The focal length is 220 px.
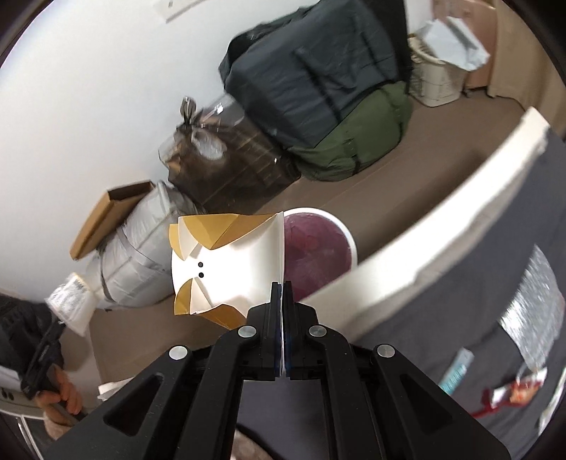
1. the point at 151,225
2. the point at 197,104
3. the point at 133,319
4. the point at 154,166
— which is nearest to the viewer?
the point at 151,225

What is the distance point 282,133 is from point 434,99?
0.82 m

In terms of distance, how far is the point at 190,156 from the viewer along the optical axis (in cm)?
61.3

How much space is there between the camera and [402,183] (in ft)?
2.35

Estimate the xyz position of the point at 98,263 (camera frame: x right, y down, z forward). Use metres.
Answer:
(-0.713, 0.106, 0.633)

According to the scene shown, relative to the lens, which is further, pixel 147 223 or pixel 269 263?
pixel 147 223

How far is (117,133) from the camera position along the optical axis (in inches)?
20.93

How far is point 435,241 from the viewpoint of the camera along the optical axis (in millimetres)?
223

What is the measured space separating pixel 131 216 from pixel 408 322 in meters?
0.79

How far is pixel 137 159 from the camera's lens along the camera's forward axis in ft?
2.13

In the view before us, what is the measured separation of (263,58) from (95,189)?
30.76 inches

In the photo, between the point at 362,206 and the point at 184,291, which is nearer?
the point at 184,291

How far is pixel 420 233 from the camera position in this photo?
0.23 metres

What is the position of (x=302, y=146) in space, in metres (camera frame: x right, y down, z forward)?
(0.073, -0.287, 0.650)

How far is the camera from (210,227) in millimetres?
147

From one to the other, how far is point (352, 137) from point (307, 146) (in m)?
0.15

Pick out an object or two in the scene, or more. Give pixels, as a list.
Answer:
- red wrapper [520,389]
- silvery bubble bag [534,308]
- teal tube [456,372]

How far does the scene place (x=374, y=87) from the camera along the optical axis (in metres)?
0.51
